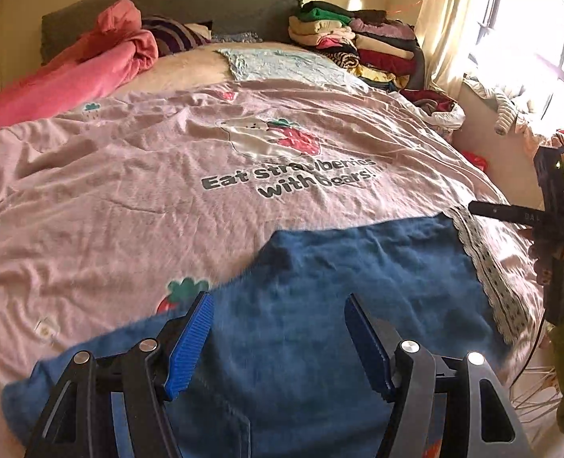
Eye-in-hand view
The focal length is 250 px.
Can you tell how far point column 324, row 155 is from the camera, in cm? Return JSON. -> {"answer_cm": 34.8}
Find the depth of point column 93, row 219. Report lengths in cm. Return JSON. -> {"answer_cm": 20.6}
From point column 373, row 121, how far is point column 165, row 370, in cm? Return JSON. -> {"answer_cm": 56.6}
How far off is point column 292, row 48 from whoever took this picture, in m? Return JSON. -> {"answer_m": 1.241}
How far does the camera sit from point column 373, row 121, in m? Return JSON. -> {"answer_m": 0.486}
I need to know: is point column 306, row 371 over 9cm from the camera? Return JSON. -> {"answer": true}
